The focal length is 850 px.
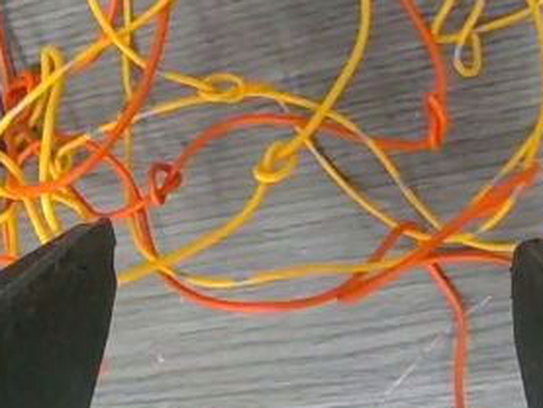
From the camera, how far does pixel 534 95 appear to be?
18.1 cm

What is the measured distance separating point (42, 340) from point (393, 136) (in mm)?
100

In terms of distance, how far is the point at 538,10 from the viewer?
172mm

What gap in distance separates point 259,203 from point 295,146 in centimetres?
1.8

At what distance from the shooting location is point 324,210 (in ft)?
0.664

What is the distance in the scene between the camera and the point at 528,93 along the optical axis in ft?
0.593

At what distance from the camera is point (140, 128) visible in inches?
8.13

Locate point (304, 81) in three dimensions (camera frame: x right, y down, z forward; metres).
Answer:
(0.008, -0.028, 0.192)

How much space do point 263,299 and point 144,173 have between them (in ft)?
0.141

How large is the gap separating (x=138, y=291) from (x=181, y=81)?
0.058 m

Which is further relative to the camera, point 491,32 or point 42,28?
point 42,28

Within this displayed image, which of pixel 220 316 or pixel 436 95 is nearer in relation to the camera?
pixel 436 95

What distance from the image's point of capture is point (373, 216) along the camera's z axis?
200 mm

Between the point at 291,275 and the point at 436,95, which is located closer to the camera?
the point at 436,95

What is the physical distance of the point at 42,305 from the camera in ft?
0.390

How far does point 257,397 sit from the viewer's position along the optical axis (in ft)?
0.740

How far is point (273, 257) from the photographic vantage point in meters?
0.210

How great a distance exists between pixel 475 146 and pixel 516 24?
2.9cm

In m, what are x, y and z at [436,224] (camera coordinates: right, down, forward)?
(0.039, 0.005, 0.196)

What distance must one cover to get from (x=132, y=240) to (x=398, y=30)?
8.6 centimetres

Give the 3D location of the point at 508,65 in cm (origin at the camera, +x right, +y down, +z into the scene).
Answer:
(5.2, -3.0, 18.0)
